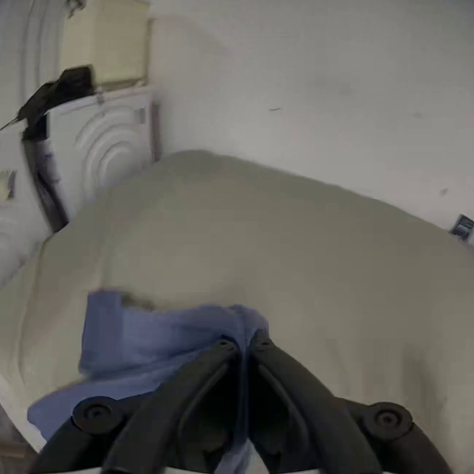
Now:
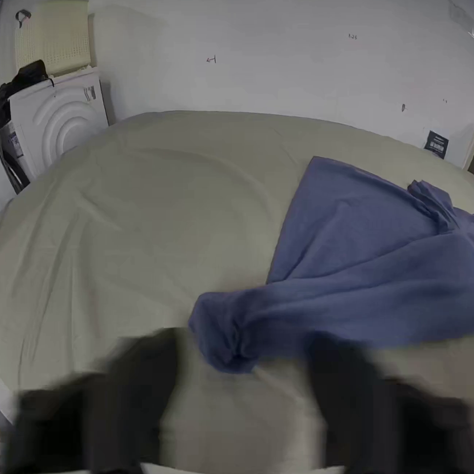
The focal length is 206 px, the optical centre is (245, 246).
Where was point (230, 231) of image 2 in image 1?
hidden
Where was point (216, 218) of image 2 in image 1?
hidden
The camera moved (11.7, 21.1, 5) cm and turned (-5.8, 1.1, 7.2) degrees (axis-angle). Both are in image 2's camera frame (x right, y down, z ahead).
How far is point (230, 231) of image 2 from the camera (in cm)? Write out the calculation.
Same point in image 1: hidden, so can't triangulate
Estimated depth ~ 25.3 cm
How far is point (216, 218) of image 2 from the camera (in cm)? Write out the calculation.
Same point in image 1: hidden, so can't triangulate
Estimated depth ~ 26.9 cm
